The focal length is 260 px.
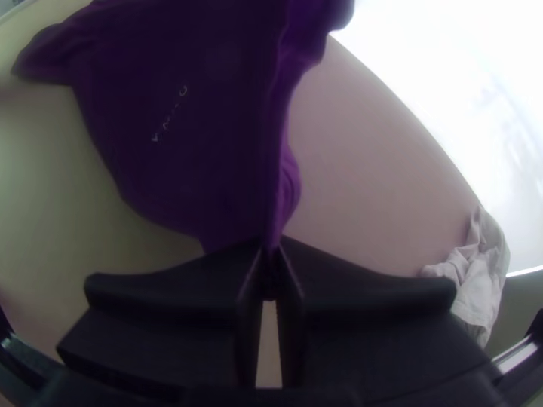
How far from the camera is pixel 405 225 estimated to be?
0.346 metres

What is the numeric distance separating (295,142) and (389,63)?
340mm

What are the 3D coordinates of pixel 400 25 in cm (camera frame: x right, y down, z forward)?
(29.8, -39.7, 43.3)

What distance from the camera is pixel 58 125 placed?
0.835 ft

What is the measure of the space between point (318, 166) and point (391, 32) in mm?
427

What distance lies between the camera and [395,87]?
0.436m

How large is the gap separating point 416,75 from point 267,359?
0.628 m

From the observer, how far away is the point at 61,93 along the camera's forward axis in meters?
0.261

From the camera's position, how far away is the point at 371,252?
0.320 metres

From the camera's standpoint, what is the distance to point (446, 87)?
1.500ft

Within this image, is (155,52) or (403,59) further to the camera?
(403,59)

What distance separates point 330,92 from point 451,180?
284mm

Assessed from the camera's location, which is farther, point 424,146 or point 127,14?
point 424,146

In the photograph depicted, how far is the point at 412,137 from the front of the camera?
403 millimetres

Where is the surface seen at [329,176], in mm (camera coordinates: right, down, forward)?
(77, -35, 335)

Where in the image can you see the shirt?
(188,150)

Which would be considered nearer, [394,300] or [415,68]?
[394,300]

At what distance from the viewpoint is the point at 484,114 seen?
1.397ft
